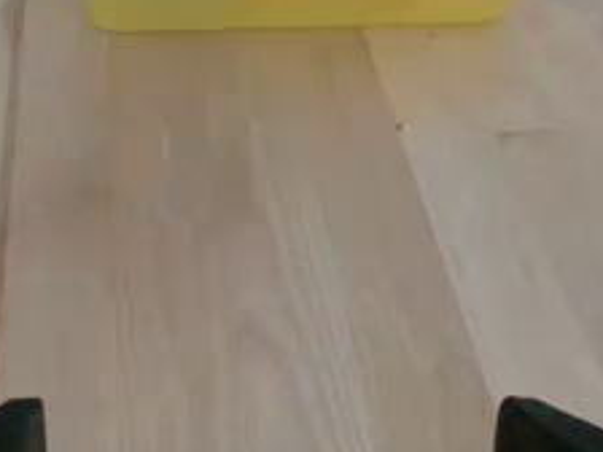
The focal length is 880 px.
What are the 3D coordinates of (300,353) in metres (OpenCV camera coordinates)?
(-0.002, 0.050, 0.341)

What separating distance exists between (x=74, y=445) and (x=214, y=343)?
0.226 ft

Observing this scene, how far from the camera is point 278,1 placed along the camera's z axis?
0.475 m

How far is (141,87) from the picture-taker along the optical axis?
445mm

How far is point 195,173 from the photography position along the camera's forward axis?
1.329 feet

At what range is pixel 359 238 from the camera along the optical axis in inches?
15.25

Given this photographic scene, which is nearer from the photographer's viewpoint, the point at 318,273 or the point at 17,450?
the point at 17,450

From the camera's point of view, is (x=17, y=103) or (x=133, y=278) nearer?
(x=133, y=278)

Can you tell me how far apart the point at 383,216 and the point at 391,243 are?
16 mm

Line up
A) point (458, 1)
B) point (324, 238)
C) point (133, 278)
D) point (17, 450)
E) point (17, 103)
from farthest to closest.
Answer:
1. point (458, 1)
2. point (17, 103)
3. point (324, 238)
4. point (133, 278)
5. point (17, 450)

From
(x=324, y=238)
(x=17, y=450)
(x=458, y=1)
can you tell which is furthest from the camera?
(x=458, y=1)

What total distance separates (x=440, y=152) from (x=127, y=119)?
0.152 meters

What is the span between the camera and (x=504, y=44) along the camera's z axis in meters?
0.500

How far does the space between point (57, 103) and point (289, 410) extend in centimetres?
20.6

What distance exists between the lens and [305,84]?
0.459 m

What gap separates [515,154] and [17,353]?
9.93 inches

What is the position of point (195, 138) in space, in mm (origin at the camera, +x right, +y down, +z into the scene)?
(-53, -42, 421)

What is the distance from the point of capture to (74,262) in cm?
36.1

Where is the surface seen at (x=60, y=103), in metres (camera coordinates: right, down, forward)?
(-0.122, -0.062, 0.431)

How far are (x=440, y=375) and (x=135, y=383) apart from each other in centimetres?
11.7

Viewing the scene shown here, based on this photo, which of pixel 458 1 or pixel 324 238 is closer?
pixel 324 238

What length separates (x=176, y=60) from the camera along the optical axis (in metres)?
0.464

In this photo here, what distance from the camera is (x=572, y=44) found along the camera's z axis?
50.6 centimetres
